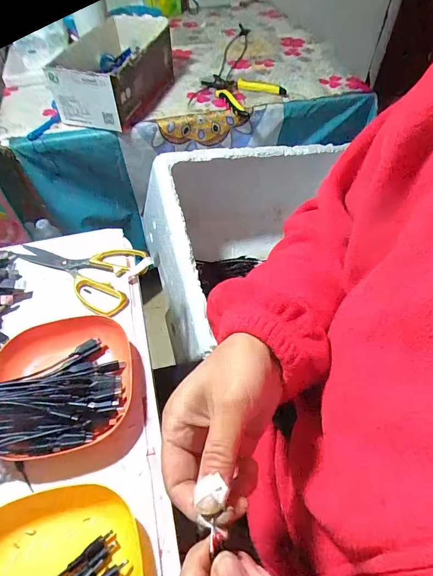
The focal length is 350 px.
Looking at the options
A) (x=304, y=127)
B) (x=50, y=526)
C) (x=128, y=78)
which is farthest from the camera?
(x=304, y=127)

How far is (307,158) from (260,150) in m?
0.100

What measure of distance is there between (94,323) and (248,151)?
0.393m

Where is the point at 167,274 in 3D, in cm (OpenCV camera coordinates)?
(-8.4, -2.4, 59.5)

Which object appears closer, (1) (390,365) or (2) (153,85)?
(1) (390,365)

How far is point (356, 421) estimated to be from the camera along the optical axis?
0.229m

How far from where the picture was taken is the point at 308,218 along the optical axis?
0.370 metres

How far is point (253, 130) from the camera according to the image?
2.257ft

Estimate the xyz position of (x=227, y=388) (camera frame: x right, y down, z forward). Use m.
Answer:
(0.007, 0.064, 0.222)

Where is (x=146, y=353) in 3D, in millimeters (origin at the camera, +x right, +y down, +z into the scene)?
(-79, 74, 395)

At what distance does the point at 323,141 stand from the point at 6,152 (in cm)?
63.0

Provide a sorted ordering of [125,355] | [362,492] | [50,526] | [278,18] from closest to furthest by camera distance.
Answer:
1. [362,492]
2. [50,526]
3. [125,355]
4. [278,18]

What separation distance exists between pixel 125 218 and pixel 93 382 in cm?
48.5

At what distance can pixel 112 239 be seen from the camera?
490mm

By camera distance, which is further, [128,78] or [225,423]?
[128,78]

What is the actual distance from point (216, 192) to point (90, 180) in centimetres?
24.4

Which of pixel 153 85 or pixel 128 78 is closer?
pixel 128 78

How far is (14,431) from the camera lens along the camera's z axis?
0.312m

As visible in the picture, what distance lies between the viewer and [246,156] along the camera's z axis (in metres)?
0.595

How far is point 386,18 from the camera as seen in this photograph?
1.273m

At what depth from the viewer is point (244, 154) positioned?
1.941 feet

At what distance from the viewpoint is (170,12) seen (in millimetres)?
849

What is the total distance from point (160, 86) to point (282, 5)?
1.513 feet
